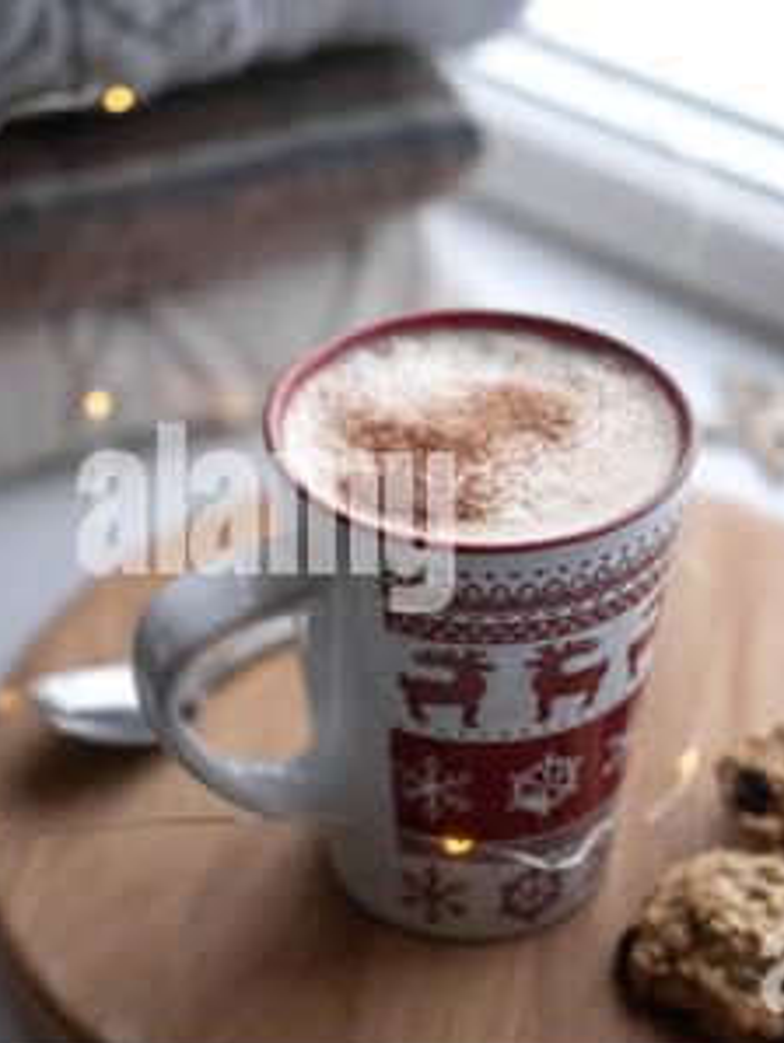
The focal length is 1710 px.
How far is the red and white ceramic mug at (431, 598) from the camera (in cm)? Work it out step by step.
Opposite edges: (435, 310), (439, 937)
Actual span parallel to the image plane ≈ 17.2 cm
Span in pixels = √((439 − 435)² + (937 − 310)²) = 627 px
Distance from the camera = focal length × actual span ÷ span in pixels = 1710 × 17.2 ÷ 627 = 46.9 cm
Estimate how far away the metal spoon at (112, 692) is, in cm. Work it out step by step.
Opposite edges: (31, 701), (298, 634)
Actual span parallel to the image plane ≈ 9.3 cm
Span in pixels = √((298 − 31)² + (701 − 634)²) = 275 px
Distance from the camera = focal length × actual span ÷ span in pixels = 1710 × 9.3 ÷ 275 = 57.8 cm
